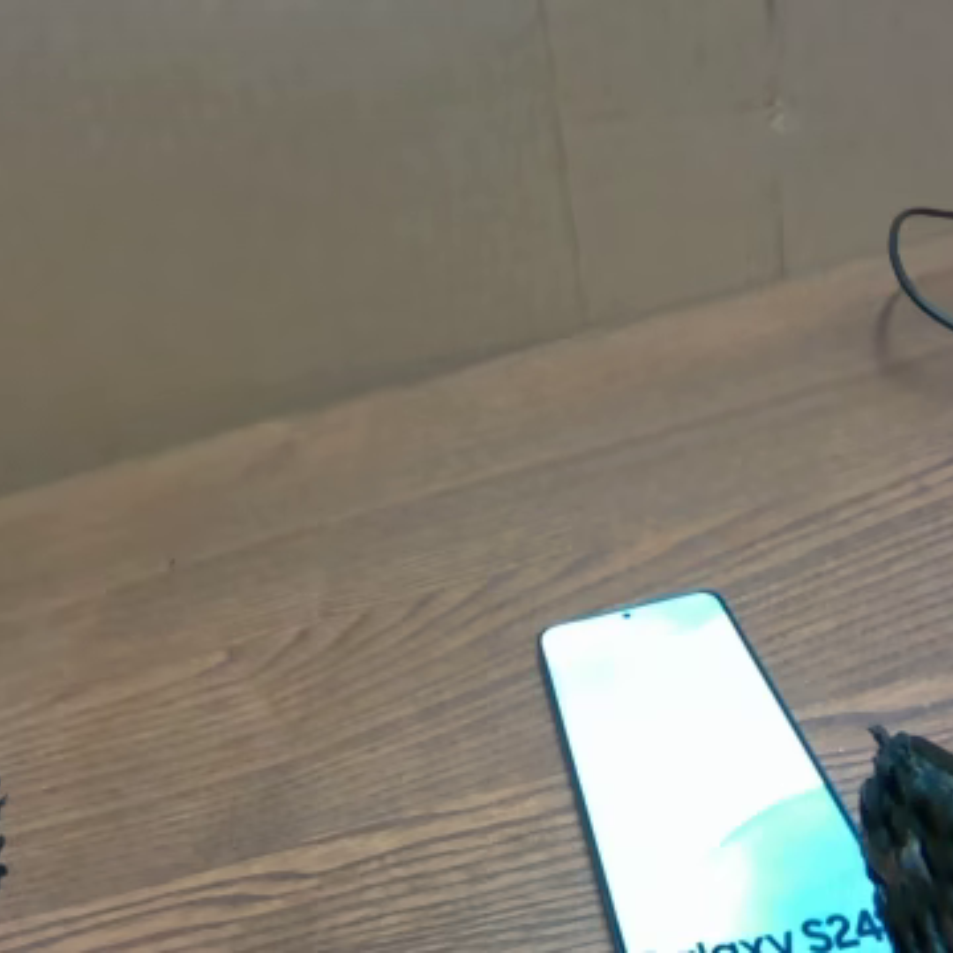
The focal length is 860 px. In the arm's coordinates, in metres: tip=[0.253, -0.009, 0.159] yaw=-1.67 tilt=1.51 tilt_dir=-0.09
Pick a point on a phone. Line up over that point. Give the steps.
Phone: at (716, 821)
Spot straight below the gripper: below the picture
Error right in the picture ≈ 0.059 m
Error up in the picture ≈ 0.109 m
Picture right, in the arm's axes = (cos(yaw), sin(yaw)) = (cos(-1.67), sin(-1.67)) = (-0.099, -0.995)
Picture up, in the arm's axes = (-sin(yaw), cos(yaw)) = (0.995, -0.099)
Move = error right × picture right + error up × picture up = 0.059 × (-0.099, -0.995) + 0.109 × (0.995, -0.099) = (0.103, -0.069) m
New position = tip + move = (0.253, -0.009) + (0.103, -0.069) = (0.356, -0.078) m
Length of the move = √(0.103² + (-0.069)²) = 0.124 m
Lined up to begin with (within 0.02 m)? 0.124 ≥ 0.02, so no
